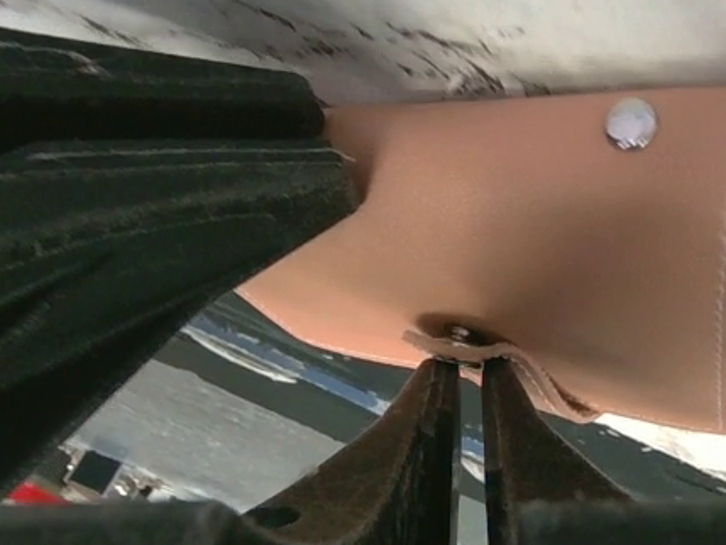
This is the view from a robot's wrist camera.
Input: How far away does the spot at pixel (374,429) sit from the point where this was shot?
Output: approximately 10.4 centimetres
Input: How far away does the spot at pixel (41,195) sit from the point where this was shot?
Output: approximately 8.0 centimetres
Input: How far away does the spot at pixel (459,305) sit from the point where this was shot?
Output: approximately 13.5 centimetres
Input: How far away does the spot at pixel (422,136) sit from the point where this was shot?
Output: approximately 11.4 centimetres
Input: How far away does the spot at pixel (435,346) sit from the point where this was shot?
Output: approximately 14.3 centimetres
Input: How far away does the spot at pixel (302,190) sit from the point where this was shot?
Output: approximately 10.0 centimetres
